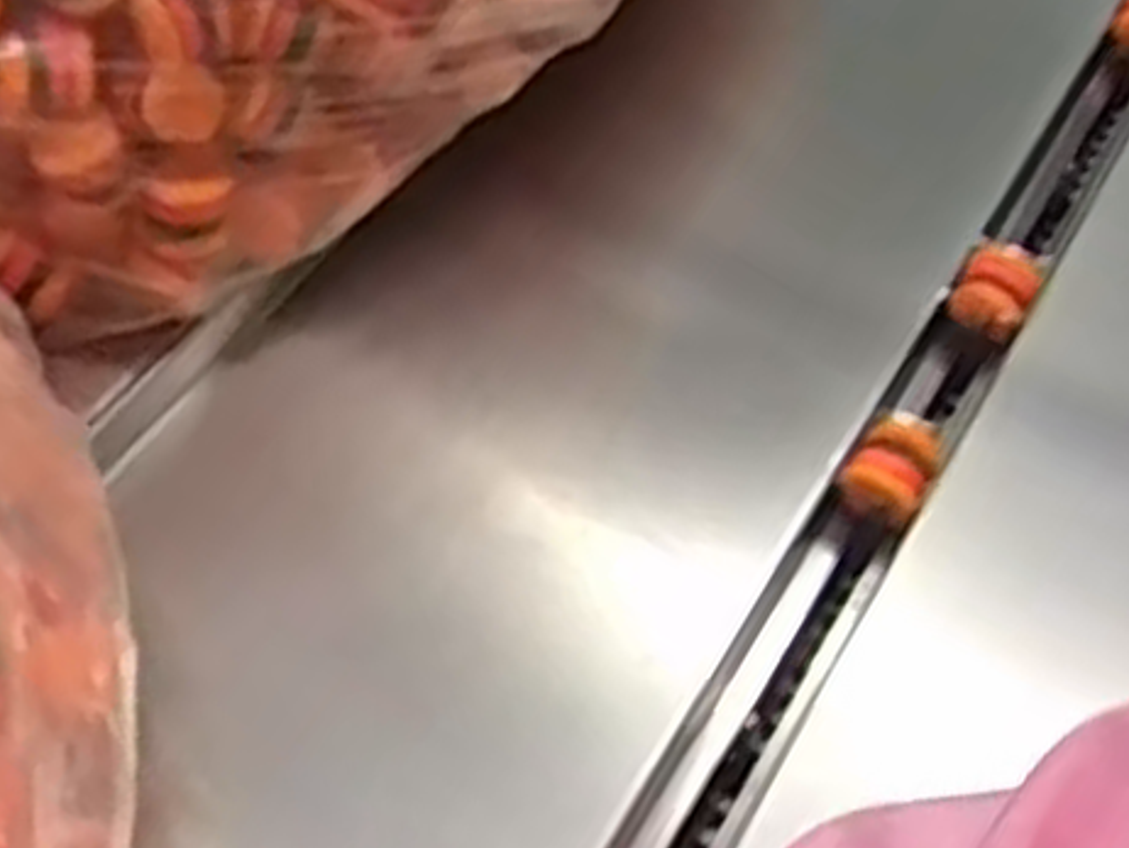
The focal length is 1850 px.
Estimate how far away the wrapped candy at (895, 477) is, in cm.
69.3
